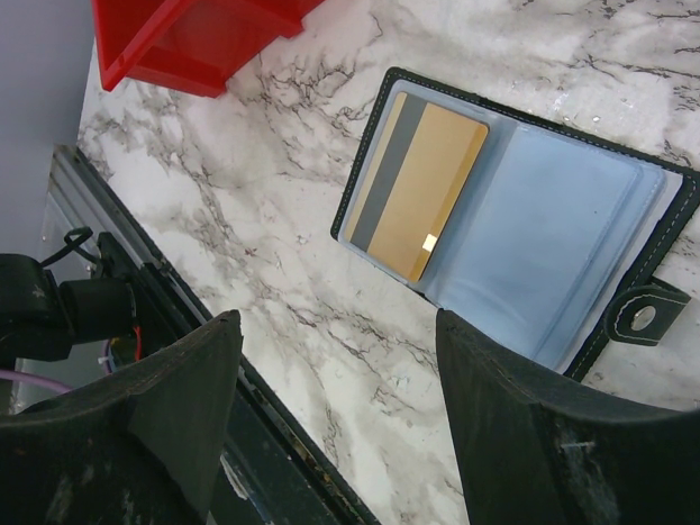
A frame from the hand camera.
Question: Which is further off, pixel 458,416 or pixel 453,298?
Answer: pixel 453,298

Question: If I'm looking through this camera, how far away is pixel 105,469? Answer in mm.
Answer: 68

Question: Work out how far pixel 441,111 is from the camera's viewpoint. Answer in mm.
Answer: 213

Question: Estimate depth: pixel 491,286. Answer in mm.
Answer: 207

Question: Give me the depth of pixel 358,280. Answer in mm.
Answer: 272

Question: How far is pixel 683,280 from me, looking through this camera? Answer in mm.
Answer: 167

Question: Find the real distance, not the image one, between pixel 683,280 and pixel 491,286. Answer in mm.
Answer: 74

